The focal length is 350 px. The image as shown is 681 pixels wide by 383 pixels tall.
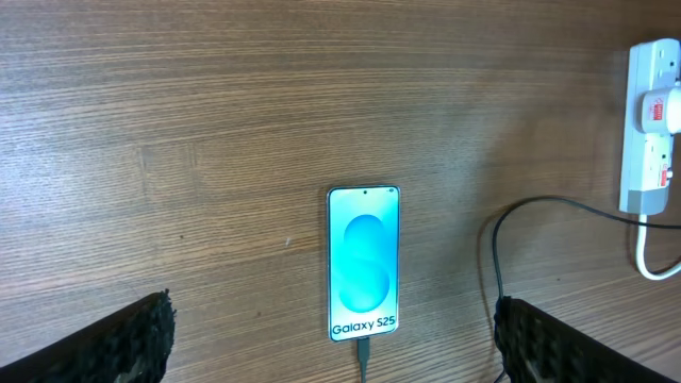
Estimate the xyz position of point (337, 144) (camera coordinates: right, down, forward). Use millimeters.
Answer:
(-3, -43, 307)

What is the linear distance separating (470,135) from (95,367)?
1.146 ft

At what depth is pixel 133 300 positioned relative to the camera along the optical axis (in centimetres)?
26.9

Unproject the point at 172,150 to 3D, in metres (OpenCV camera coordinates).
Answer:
(-0.130, -0.033, 0.265)

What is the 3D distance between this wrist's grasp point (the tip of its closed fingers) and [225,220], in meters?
0.21

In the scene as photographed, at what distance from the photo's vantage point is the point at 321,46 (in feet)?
0.96

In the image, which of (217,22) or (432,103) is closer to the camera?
(217,22)

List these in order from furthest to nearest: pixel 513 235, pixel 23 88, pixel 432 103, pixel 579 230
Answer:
pixel 579 230 → pixel 513 235 → pixel 432 103 → pixel 23 88

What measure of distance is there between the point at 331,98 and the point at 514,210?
23.9cm

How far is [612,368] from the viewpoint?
60 mm

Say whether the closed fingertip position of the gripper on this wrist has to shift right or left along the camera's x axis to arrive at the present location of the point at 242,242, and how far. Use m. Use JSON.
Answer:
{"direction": "left", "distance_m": 0.082}

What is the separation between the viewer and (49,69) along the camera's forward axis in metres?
0.23

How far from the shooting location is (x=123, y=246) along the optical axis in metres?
0.26

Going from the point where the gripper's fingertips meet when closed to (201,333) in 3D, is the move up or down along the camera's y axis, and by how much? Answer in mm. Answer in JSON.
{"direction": "down", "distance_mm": 85}

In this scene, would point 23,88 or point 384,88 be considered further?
point 384,88

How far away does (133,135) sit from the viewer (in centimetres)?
25.6

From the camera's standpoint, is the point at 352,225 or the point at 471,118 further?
the point at 471,118

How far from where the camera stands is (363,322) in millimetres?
327

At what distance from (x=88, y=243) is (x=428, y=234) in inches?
11.48

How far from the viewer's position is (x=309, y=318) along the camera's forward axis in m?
0.32

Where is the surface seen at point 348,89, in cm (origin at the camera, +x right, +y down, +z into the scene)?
(0.7, -9.1, 30.4)

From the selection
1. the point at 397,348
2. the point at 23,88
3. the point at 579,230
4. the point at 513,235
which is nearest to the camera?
the point at 23,88

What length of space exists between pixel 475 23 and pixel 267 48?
206 millimetres

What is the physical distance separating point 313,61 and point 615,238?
1.456 feet

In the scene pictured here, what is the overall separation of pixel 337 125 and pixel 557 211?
28.7 cm

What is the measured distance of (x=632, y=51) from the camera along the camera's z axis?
0.40 meters

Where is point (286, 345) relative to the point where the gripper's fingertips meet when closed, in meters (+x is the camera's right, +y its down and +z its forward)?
(-0.049, 0.105, 0.219)
